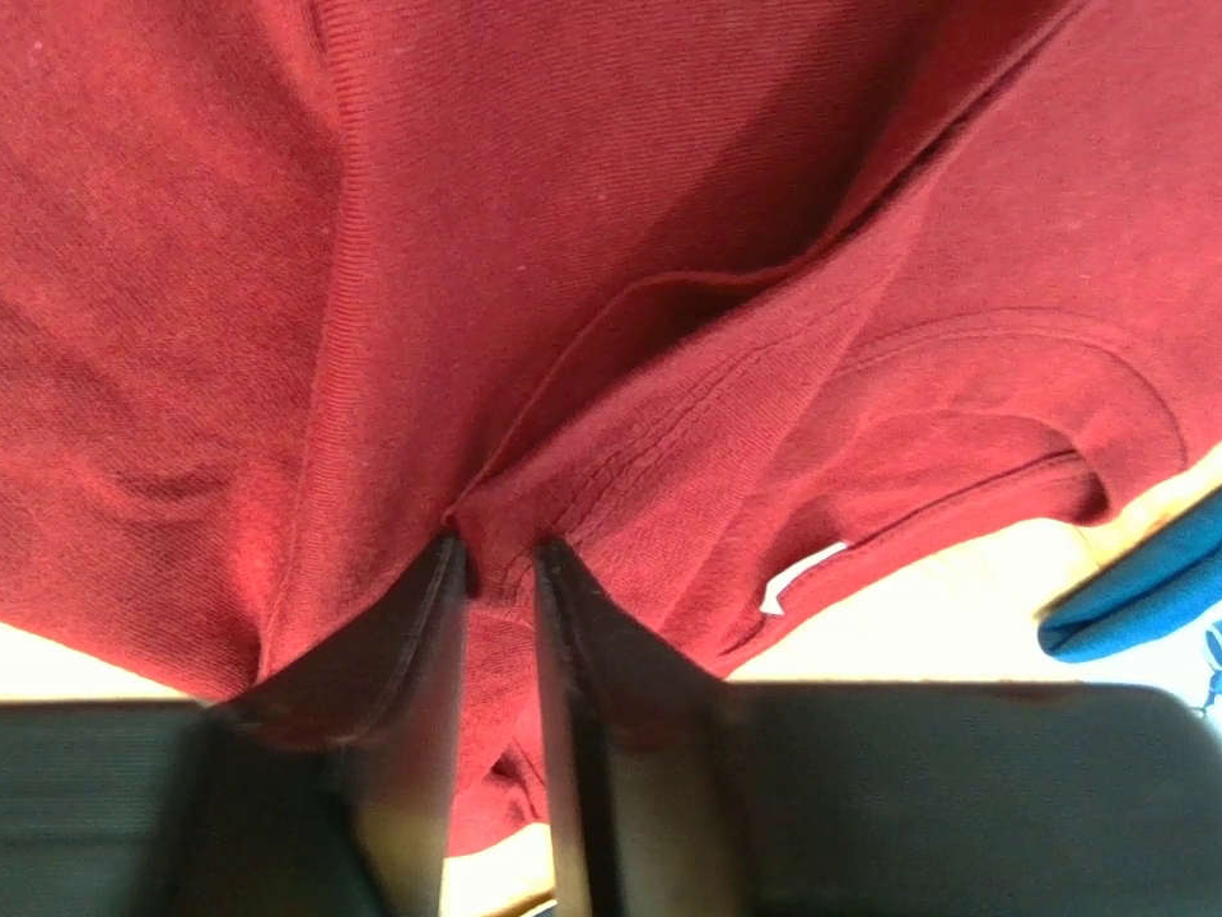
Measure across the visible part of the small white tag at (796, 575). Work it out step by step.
Actual size ≈ 2.2 cm
Opposite edges: (761, 611), (823, 549)
Apparent size = √((823 − 761)² + (611 − 549)²) = 88 px
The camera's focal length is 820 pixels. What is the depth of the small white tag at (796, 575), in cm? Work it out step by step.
Depth = focal length × actual size / apparent size = 820 × 2.2 / 88 = 20.5 cm
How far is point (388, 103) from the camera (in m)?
0.101
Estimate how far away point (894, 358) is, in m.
0.158
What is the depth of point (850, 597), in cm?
22.8
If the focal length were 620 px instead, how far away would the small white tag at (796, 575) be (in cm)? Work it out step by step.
Depth = focal length × actual size / apparent size = 620 × 2.2 / 88 = 15.5 cm
